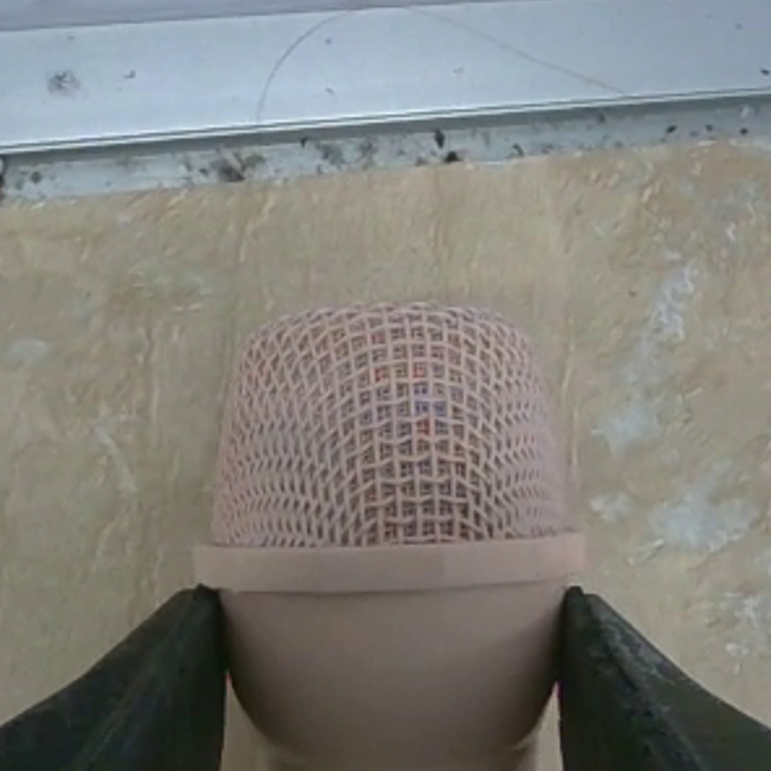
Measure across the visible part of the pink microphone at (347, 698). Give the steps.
Real span ≈ 3.7 cm
Endpoints: (238, 698), (548, 698)
Apparent span = 548 - 238 = 310 px
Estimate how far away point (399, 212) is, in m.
0.180
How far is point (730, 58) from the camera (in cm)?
20.7
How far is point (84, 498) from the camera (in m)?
0.168
